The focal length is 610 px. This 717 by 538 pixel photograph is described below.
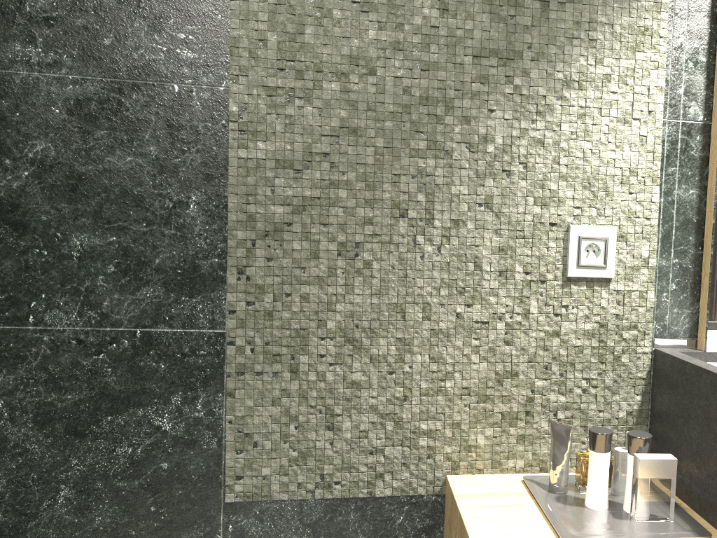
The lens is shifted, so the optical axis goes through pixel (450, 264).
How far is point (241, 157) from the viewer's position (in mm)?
1384

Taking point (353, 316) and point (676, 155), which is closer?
point (353, 316)

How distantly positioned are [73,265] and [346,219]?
604 mm

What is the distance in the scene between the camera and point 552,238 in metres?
1.51

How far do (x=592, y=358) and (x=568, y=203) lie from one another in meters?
0.39

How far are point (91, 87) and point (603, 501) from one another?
143 centimetres

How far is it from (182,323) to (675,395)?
1160 mm

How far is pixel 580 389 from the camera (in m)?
1.54

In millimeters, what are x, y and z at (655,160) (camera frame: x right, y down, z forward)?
(517, -260, 1538)

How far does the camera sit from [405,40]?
1.42m

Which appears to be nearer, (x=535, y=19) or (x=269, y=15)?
(x=269, y=15)

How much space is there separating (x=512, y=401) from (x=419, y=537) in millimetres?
403

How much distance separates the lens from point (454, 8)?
4.72 feet

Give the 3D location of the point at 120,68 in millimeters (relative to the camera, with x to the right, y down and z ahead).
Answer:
(-720, -429, 1337)

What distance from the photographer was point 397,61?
1.43 m

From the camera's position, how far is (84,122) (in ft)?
4.37

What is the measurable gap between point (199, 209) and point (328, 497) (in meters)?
0.74

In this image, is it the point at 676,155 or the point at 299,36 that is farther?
the point at 676,155

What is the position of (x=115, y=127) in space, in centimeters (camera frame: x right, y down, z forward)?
(-73, -30, 134)

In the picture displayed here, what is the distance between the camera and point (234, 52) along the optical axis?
4.49 ft

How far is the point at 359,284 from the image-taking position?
144cm
